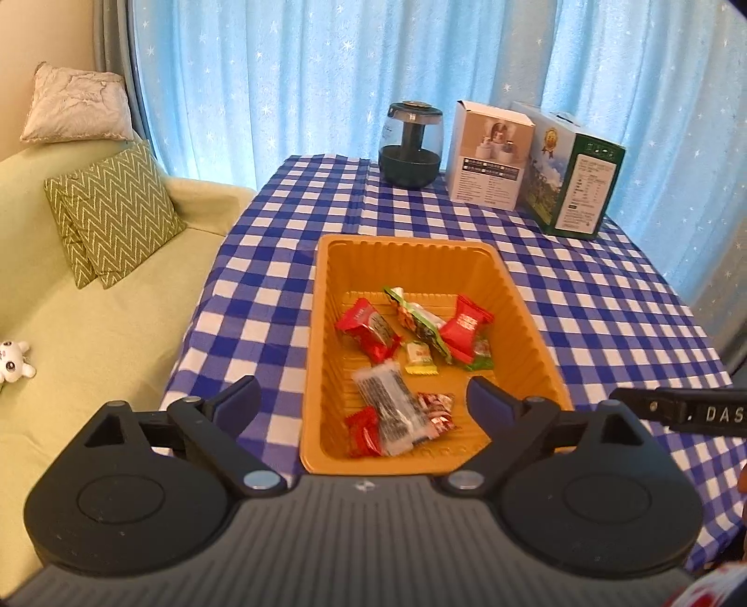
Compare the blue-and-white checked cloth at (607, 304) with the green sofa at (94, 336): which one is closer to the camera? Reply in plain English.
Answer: Out of the blue-and-white checked cloth at (607, 304) and the green sofa at (94, 336), closest to the camera is the blue-and-white checked cloth.
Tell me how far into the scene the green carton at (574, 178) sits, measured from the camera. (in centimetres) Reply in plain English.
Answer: The depth of the green carton at (574, 178) is 50.0 cm.
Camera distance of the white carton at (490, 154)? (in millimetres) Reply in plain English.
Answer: The white carton at (490, 154) has a depth from the camera of 573 mm.
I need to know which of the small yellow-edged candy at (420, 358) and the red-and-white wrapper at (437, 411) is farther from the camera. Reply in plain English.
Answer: Between the red-and-white wrapper at (437, 411) and the small yellow-edged candy at (420, 358), the one that lies farther from the camera is the small yellow-edged candy.
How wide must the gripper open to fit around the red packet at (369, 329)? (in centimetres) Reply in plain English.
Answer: The physical width of the red packet at (369, 329) comes out to 3.6 cm.
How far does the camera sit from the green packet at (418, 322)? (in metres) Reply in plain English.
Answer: The green packet at (418, 322) is at a depth of 0.356 m.
